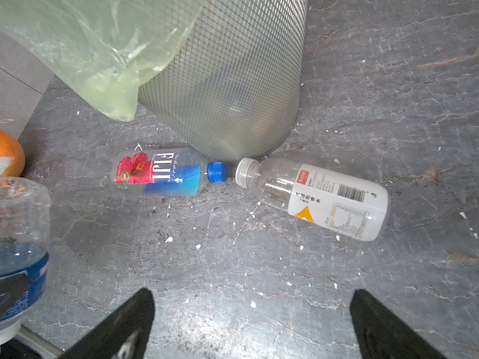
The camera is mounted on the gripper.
Does the robot need to move its hand up or down, as its camera sees things, to point at the translucent pale green bag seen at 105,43? up
With respect to the gripper, is the white-label bottle seen at 343,203 located on the left or on the right? right
Looking at this frame, should the TCP go left to align with the red flower label seen at 136,168? (Y/N) Y
I want to know the distance between the gripper fingertips and the blue cap. 214 millimeters
I'm aiming for the translucent pale green bag: left or right from here? left
